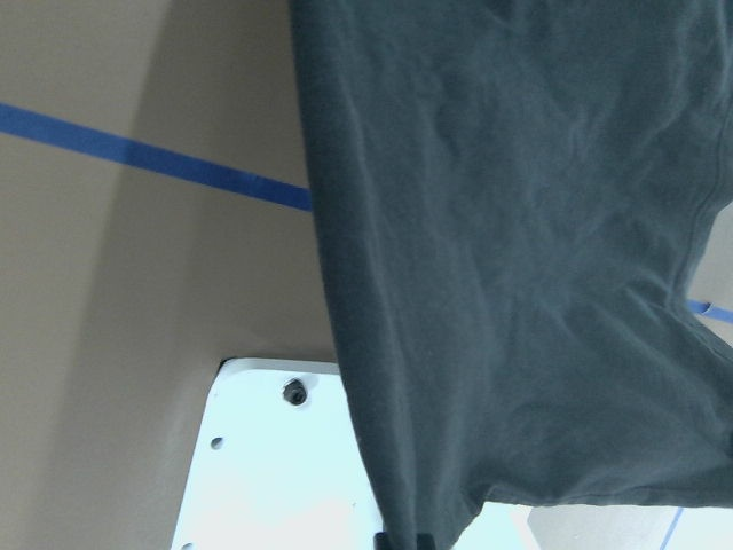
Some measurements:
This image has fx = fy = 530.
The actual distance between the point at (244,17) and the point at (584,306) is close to 24.9 cm.
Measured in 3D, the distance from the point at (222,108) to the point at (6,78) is 7.4 cm.
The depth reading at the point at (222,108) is 21.8 cm.
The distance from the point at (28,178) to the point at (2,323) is 5.8 cm.
